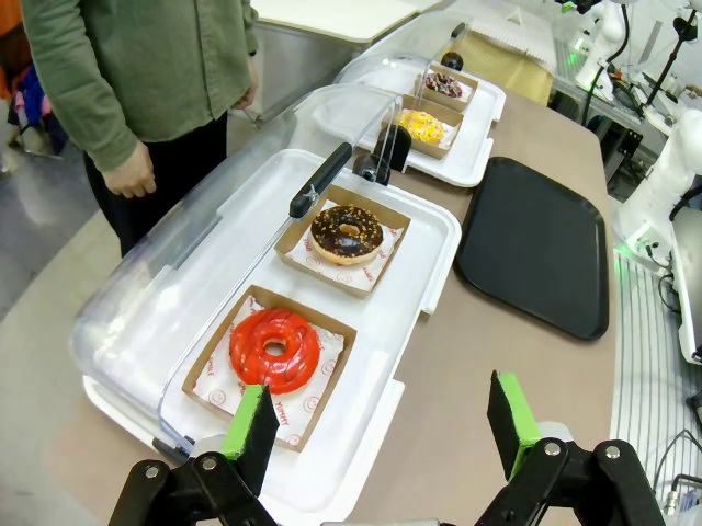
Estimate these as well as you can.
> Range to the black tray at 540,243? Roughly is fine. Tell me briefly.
60cm from the camera.
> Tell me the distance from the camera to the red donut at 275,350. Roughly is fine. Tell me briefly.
The depth is 41cm.
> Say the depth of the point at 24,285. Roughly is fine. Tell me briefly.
Depth: 123cm.
